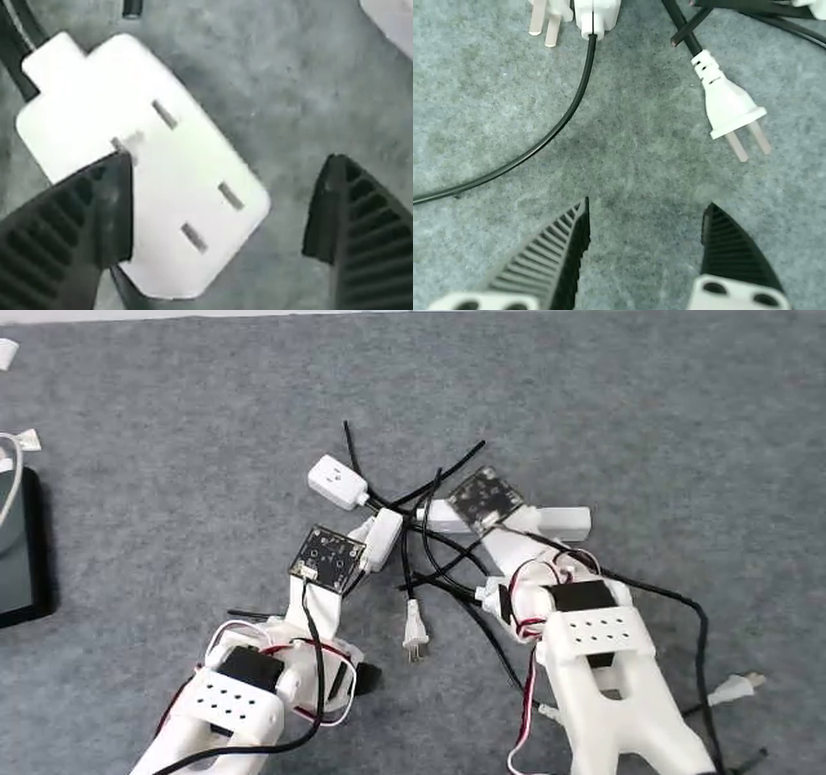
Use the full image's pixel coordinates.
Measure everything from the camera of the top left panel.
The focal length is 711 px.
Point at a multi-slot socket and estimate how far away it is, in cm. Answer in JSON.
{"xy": [158, 142], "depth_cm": 14.6}
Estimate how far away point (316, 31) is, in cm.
18.5
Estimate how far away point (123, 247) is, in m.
0.12
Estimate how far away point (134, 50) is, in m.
0.15
